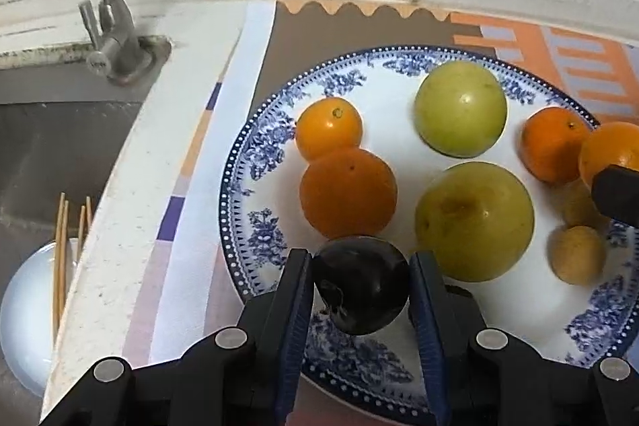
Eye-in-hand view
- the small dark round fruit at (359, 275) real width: 2.7cm
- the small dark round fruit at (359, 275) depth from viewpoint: 11.2cm
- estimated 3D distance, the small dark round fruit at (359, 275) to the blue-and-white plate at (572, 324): 10.5cm
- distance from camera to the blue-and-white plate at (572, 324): 14.9cm
